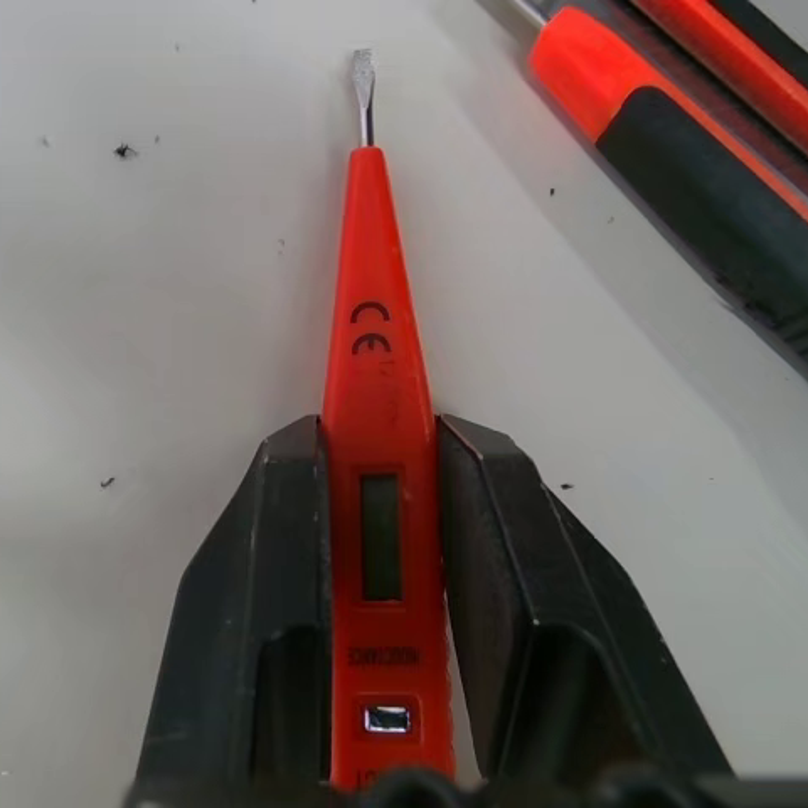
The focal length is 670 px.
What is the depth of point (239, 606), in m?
0.064
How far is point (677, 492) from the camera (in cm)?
9.9
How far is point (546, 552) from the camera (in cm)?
6.7
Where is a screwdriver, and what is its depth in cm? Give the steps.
Location: (379, 428)
Opposite edges: (320, 421), (433, 417)
Apparent size = √((433 - 320)² + (421 - 417)²) = 113 px
True size ≈ 1.5 cm
Depth = focal length · true size / apparent size = 670 · 1.5 / 113 = 8.9 cm
